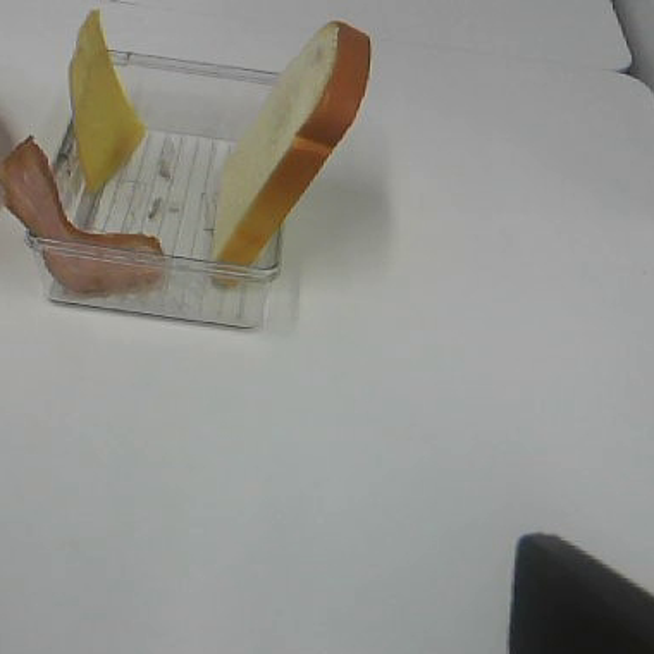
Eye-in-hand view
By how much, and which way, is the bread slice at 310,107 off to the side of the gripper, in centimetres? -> 5.2 centimetres to the right
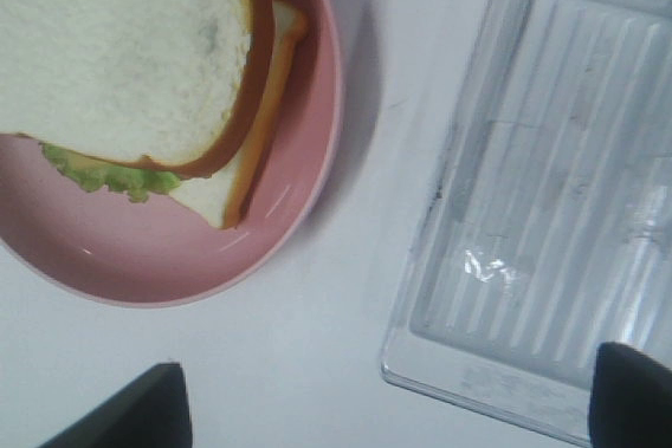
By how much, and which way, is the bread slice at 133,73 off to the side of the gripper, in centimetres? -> 9.7 centimetres to the left
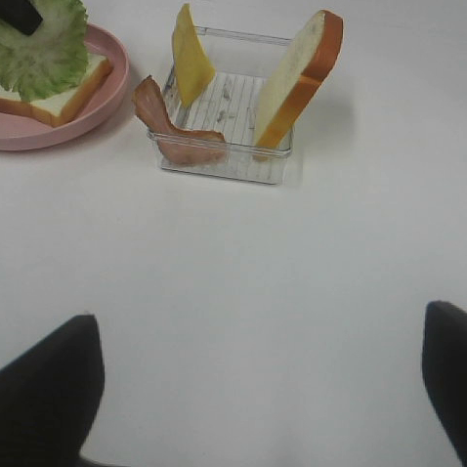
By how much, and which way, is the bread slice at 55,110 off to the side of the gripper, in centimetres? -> 18.9 centimetres to the left
